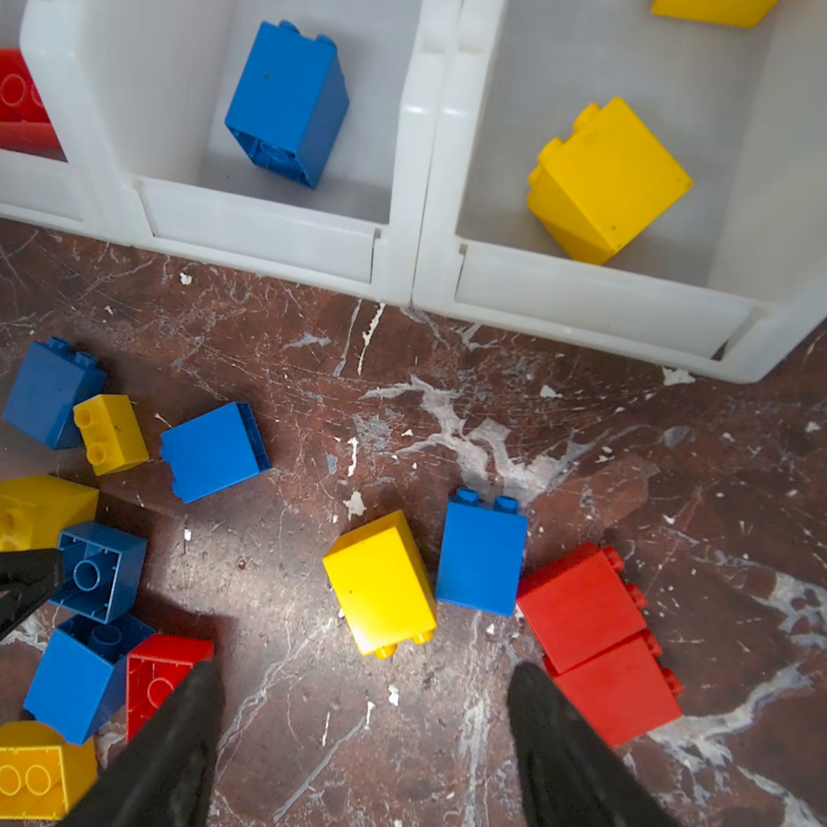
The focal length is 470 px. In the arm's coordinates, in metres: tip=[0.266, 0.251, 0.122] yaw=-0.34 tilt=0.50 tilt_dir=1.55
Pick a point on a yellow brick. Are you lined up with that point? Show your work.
Yellow brick: at (373, 561)
Spot straight below the gripper: (401, 560)
Offset right in the picture ≈ -0.011 m
Offset up in the picture ≈ -0.001 m
Picture right, in the arm's axes = (cos(yaw), sin(yaw)) = (cos(-0.34), sin(-0.34)) = (0.943, -0.333)
Picture up, in the arm's axes = (-sin(yaw), cos(yaw)) = (0.333, 0.943)
Move = offset right * picture right + offset up * picture up = -0.011 * (0.943, -0.333) + (-0.001) * (0.333, 0.943) = (-0.011, 0.003) m
Goal = tip + move = (0.266, 0.251) + (-0.011, 0.003) = (0.255, 0.254) m
Distance to move = sqrt((-0.011)^2 + 0.003^2) = 0.011 m
Lined up (within 0.02 m)? 0.011 < 0.02, so yes
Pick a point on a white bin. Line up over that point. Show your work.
White bin: at (814, 116)
Spot straight below the gripper: (401, 560)
Offset right in the picture ≈ 0.127 m
Offset up in the picture ≈ 0.136 m
Picture right, in the arm's axes = (cos(yaw), sin(yaw)) = (cos(-0.34), sin(-0.34)) = (0.943, -0.333)
Picture up, in the arm's axes = (-sin(yaw), cos(yaw)) = (0.333, 0.943)
Move = offset right * picture right + offset up * picture up = 0.127 * (0.943, -0.333) + 0.136 * (0.333, 0.943) = (0.165, 0.086) m
Goal = tip + move = (0.266, 0.251) + (0.165, 0.086) = (0.431, 0.337) m
Distance to move = sqrt(0.165^2 + 0.086^2) = 0.186 m
Lined up before the move (within 0.02 m)? 0.186 >= 0.02, so no
